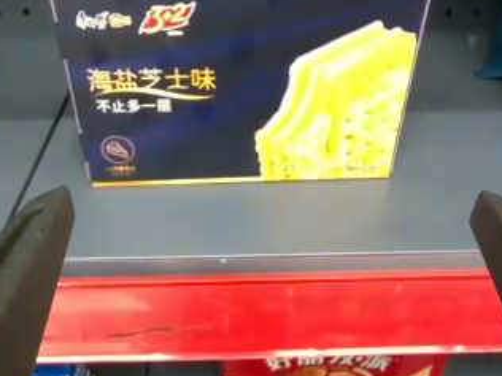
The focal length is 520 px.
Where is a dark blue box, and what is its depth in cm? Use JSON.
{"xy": [250, 72], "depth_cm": 23.4}
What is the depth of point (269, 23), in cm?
22.1
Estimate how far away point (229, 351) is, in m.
0.23
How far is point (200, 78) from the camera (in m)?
0.23
